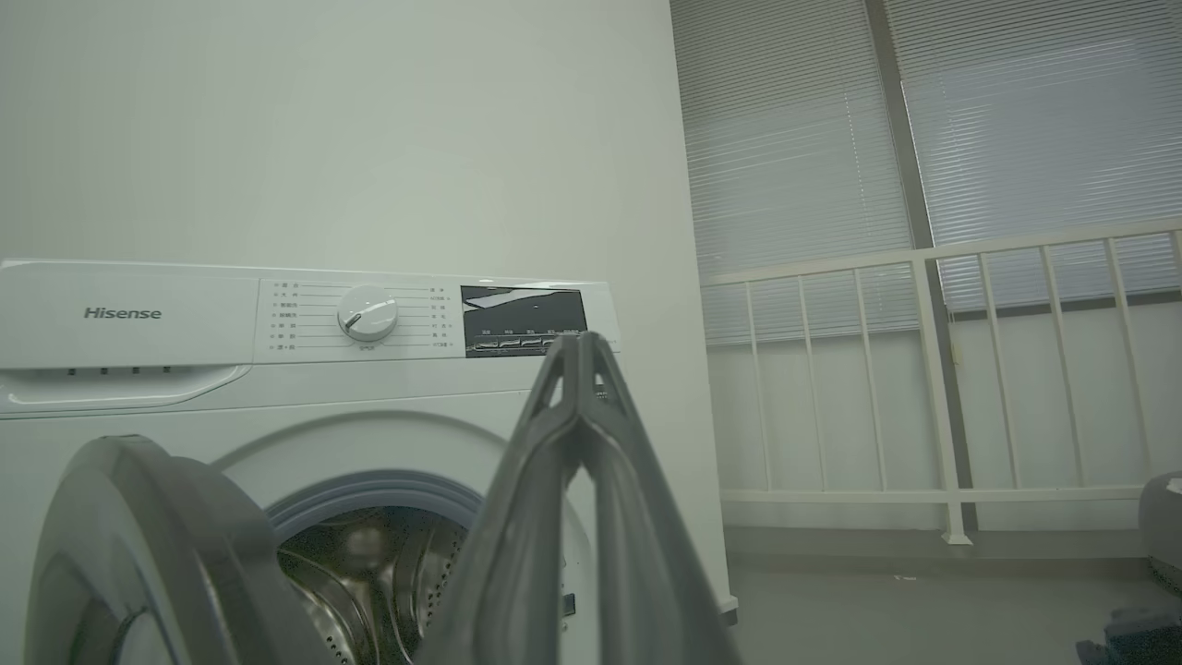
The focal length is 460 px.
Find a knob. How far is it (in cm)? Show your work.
Pixel: (367, 310)
Endpoints: (367, 285), (367, 341)
Apparent size = 341 - 285 = 56 px
Real size ~ 5.6 cm
Distance = focal length * real size / apparent size = 460 * 5.6 / 56 = 46.0 cm
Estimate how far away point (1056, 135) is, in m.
1.447
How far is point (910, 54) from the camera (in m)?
1.627
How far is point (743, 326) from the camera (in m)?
1.778
